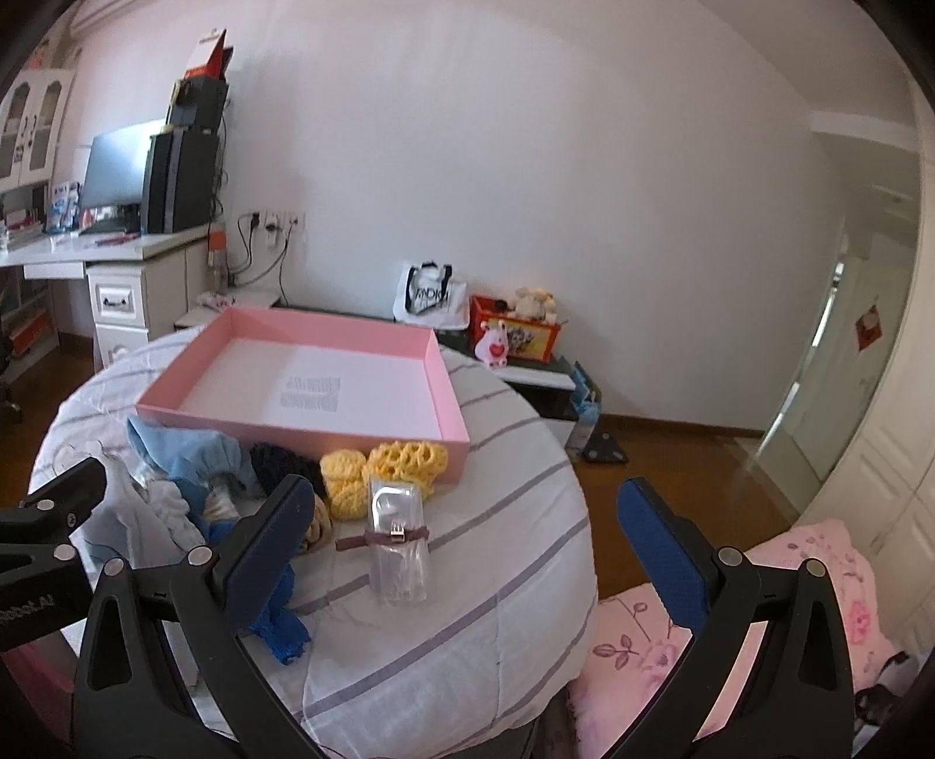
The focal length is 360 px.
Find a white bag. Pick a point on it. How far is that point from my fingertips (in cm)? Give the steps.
Where the fingertips would meet: at (467, 476), depth ≈ 12.9 cm
White bag: at (430, 293), depth ≈ 127.7 cm
Forward = object depth − fingertip depth = 127.7 − 12.9 = 114.8 cm
Right of the fingertips ≈ -12.5 cm
Down from the fingertips ≈ -33.5 cm
Distance = √(forward² + right² + down²) = √(114.8² + (-12.5)² + (-33.5)²) = 120.2 cm
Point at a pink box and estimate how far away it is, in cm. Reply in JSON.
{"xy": [313, 386], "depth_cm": 36.8}
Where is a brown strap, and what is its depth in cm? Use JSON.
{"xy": [371, 539], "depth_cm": 19.5}
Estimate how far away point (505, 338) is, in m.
1.274
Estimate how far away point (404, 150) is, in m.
1.099
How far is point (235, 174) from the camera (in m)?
1.020
